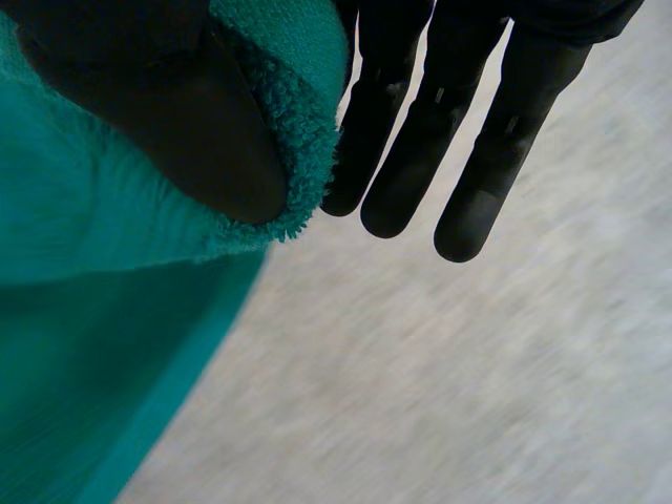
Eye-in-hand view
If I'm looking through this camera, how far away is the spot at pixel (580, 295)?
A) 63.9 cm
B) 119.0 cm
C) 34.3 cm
A
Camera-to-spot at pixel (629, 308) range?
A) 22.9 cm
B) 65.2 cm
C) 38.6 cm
B
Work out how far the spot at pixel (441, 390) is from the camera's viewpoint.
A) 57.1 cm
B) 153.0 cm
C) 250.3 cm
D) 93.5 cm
A
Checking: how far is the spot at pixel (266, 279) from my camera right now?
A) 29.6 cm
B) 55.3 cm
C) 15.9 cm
B
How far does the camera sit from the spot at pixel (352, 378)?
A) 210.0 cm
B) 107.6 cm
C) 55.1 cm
C
